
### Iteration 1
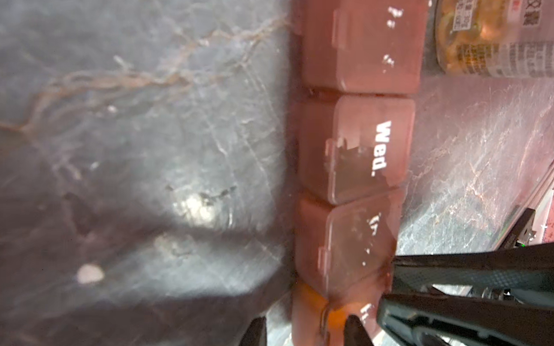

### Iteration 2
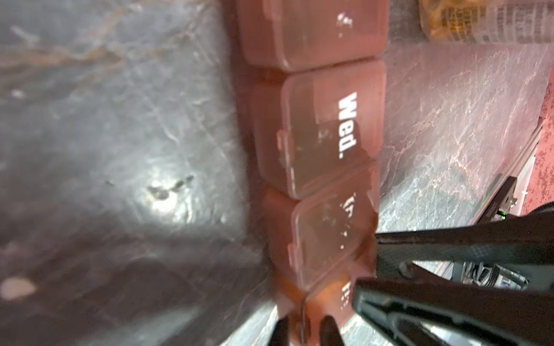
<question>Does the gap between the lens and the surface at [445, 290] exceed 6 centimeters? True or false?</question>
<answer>true</answer>
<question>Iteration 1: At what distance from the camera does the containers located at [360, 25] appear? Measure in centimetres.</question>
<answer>approximately 7.1 centimeters</answer>
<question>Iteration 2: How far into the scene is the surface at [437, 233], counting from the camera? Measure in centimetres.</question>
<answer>approximately 10.0 centimeters</answer>
